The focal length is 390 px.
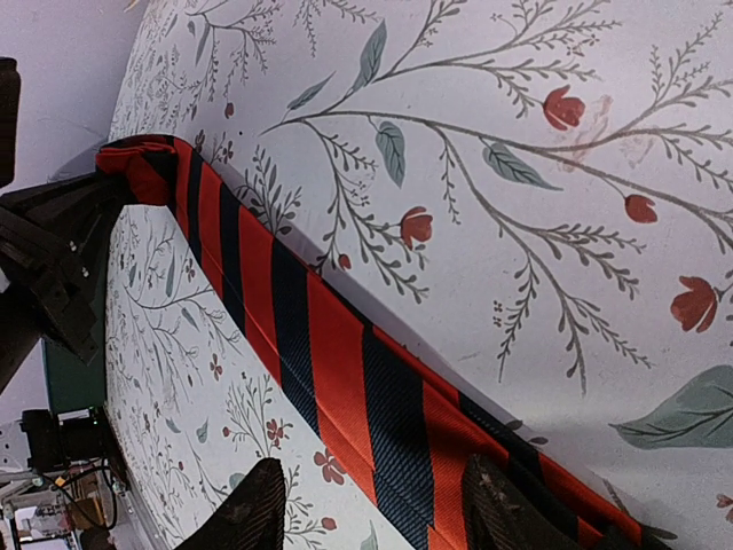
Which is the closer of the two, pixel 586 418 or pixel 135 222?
pixel 586 418

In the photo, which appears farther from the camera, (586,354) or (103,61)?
(103,61)

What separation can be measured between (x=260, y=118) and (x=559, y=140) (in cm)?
13.8

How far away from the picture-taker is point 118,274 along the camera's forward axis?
14.17 inches

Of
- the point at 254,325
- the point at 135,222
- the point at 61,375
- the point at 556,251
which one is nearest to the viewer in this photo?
the point at 556,251

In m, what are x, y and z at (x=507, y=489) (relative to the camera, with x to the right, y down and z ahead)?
(0.030, 0.046, 0.071)

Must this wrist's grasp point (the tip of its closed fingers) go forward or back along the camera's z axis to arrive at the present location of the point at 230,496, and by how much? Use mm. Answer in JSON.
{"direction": "back", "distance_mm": 23}

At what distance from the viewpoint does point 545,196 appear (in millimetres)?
87

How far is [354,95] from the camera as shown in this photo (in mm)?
131

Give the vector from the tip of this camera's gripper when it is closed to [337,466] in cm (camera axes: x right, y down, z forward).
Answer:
(-1.3, 2.0, 4.0)

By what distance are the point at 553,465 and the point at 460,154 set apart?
8.6 centimetres

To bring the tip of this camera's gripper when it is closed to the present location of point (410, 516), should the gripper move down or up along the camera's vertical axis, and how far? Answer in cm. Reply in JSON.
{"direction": "down", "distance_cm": 2.3}

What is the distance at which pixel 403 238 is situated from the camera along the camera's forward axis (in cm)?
11.6

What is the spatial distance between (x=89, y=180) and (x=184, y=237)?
0.07m

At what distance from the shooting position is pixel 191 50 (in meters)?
0.25

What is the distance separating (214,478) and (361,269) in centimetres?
17.6

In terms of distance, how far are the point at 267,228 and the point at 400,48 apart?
0.276 ft

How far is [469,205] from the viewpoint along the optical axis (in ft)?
0.33

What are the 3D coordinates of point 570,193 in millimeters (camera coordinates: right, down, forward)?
(48, -19, 83)

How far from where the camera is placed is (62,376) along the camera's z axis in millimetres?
375

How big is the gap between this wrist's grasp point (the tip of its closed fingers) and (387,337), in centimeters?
4.0

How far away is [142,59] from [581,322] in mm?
515

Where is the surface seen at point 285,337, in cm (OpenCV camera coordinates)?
(-3.0, 2.4, 13.8)

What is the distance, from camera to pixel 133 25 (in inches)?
18.36

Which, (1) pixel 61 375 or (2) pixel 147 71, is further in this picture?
(1) pixel 61 375

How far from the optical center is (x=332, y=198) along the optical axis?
0.14 meters

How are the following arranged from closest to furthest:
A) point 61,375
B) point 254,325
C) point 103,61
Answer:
point 254,325 → point 61,375 → point 103,61
